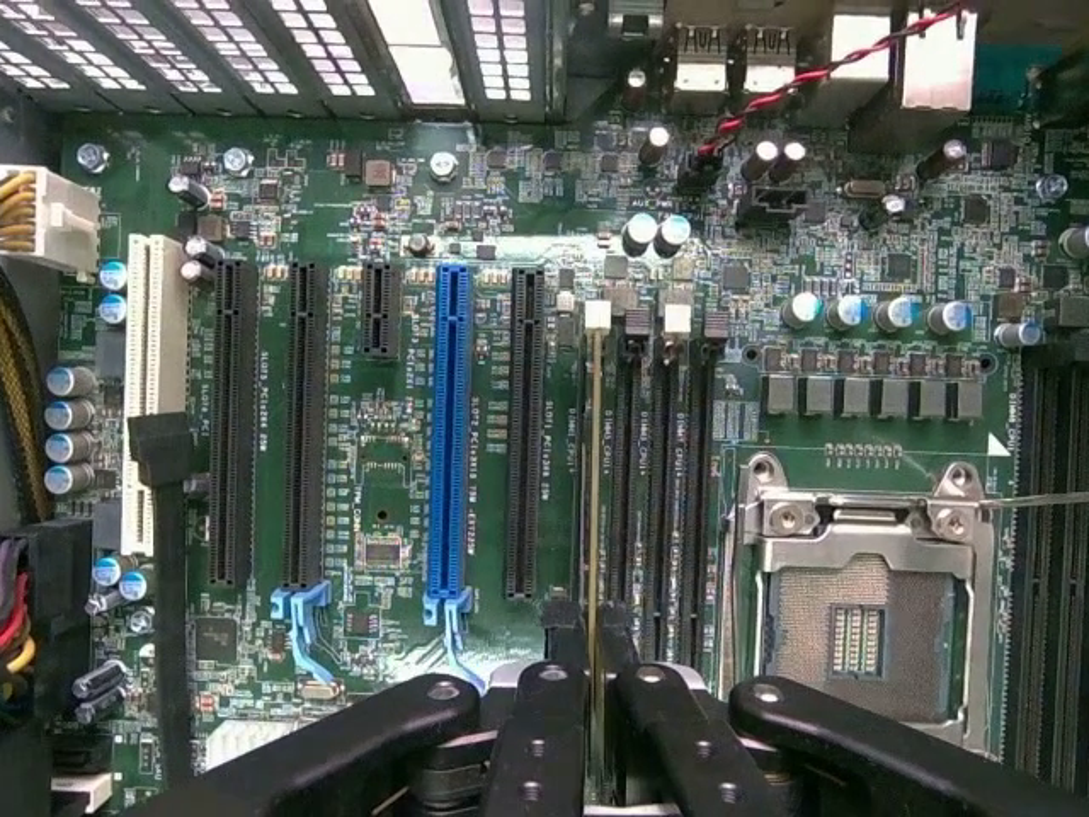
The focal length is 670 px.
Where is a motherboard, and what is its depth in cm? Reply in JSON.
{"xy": [494, 375], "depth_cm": 19.0}
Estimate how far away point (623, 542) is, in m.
0.188
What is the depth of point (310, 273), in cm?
17.9
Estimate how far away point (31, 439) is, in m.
0.183
